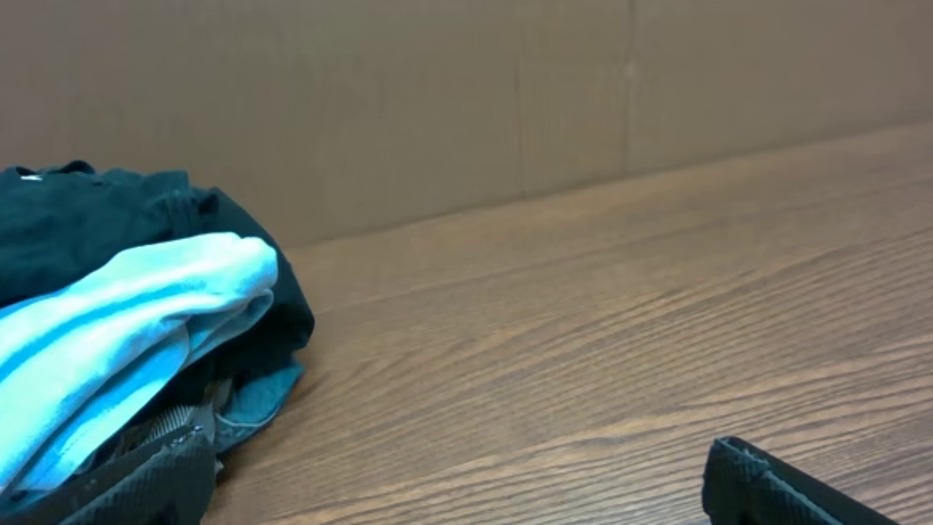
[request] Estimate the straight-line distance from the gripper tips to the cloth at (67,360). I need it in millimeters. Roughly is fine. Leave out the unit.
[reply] 227
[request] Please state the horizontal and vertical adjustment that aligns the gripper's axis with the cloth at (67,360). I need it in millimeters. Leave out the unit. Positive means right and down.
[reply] -180, 66
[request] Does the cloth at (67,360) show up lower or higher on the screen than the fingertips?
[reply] higher
